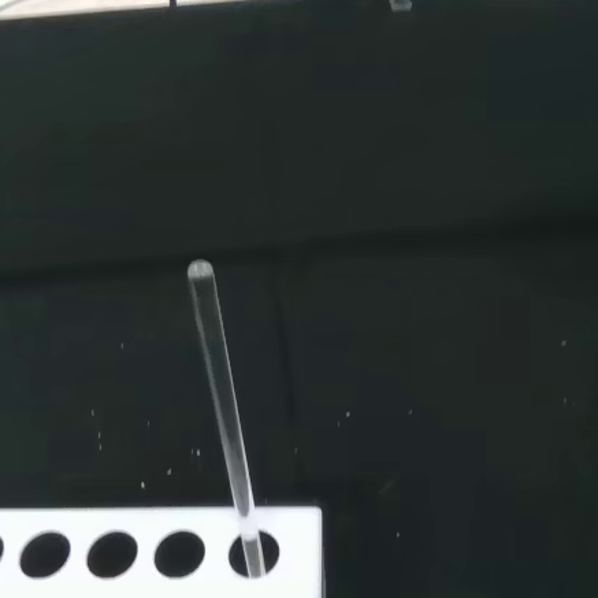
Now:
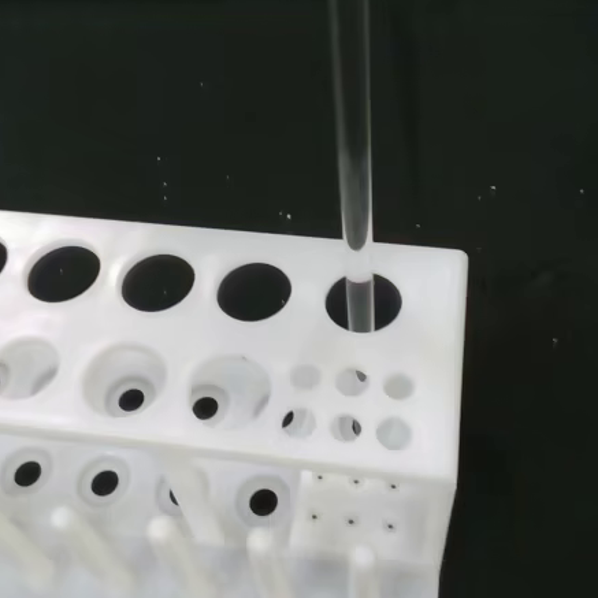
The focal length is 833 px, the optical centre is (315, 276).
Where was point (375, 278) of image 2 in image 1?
[260, 535]
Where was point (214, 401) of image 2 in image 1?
out of view
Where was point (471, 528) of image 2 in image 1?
out of view
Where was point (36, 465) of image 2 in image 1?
out of view
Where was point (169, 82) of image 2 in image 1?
[95, 344]
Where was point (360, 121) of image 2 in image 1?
[240, 460]
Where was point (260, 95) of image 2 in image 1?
[168, 349]
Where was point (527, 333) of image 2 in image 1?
[379, 531]
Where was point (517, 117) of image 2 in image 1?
[362, 352]
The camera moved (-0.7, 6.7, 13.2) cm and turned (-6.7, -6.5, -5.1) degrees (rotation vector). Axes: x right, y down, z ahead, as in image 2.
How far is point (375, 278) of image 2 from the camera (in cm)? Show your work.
Same point in image 1: (260, 535)
Lens distortion: small
Corrected for the turn = (260, 535) rotated by (6.7, 6.5, 5.1) degrees = (337, 429)
Parallax in y = 429 - 278 = 151 px
Pixels from centre = 429 - 276 = 153 px
Depth = (focal length * move down - pixels from centre * move ahead) / parallax = (833 * 6.7 - 153 * 13.2) / 151 = (5581.1 - 2019.6) / 151 = 3561.5 / 151 = 23.6 cm
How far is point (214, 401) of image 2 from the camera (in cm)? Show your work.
Same point in image 1: out of view, so can't triangulate
Estimated depth: about 31.7 cm
